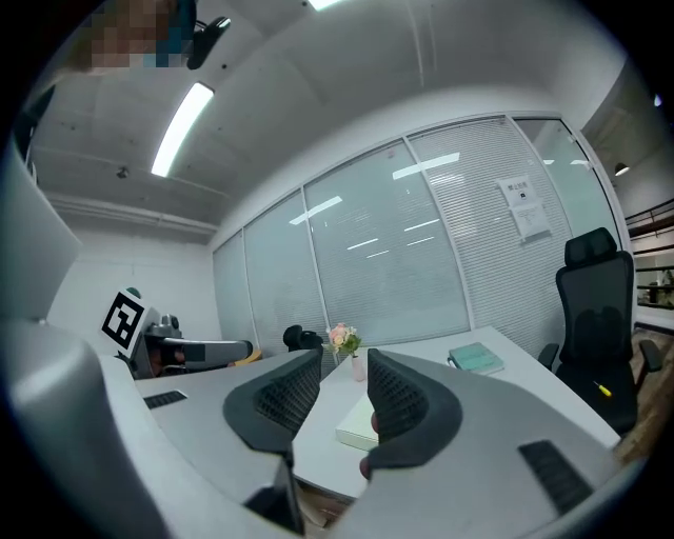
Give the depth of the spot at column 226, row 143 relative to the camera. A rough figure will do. approx. 1775 mm
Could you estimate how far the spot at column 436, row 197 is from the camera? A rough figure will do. approx. 1061 mm
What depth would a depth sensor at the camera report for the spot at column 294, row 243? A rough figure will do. approx. 1639 mm
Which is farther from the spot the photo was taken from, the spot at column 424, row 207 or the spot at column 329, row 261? the spot at column 329, row 261
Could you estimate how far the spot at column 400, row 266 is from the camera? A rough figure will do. approx. 1178 mm
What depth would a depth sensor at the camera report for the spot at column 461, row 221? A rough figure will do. approx. 982 mm
